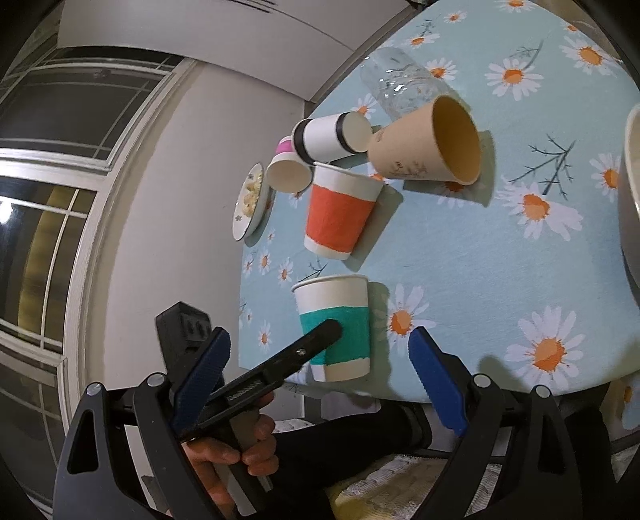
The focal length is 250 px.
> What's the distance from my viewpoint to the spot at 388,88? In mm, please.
175mm
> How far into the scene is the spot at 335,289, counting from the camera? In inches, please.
8.2in
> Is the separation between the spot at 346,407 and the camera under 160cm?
Yep
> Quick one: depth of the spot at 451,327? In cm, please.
16.6cm
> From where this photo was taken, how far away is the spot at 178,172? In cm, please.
85.0cm
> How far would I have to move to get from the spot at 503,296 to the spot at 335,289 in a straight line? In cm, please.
13.6cm
